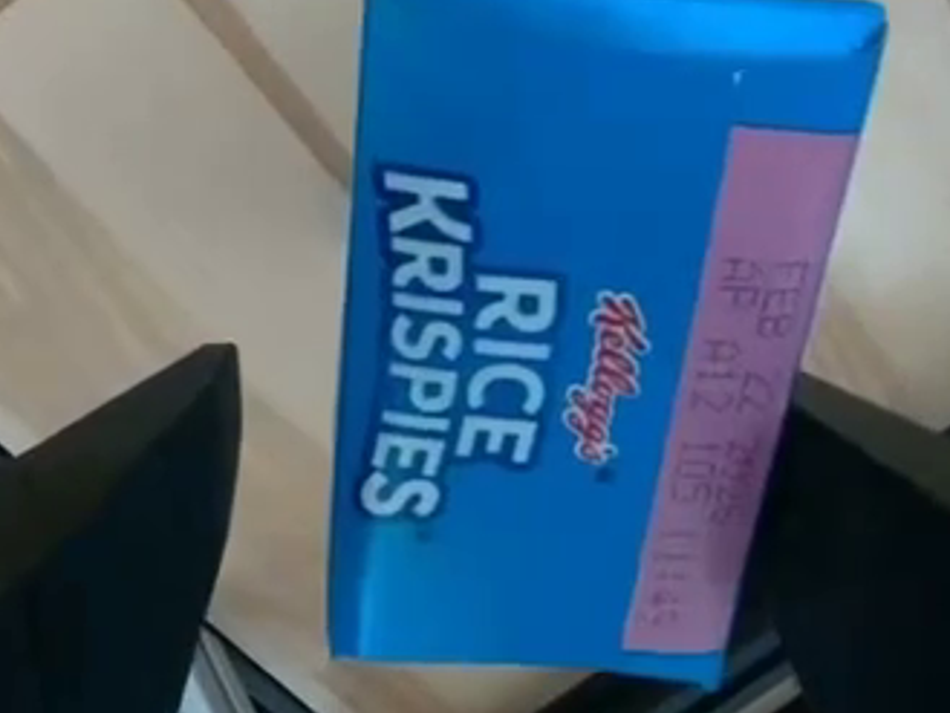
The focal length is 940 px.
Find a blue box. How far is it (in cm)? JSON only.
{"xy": [607, 125], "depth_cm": 7.0}
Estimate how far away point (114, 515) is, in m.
0.070
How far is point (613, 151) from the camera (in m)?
0.071
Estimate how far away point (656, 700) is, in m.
0.251
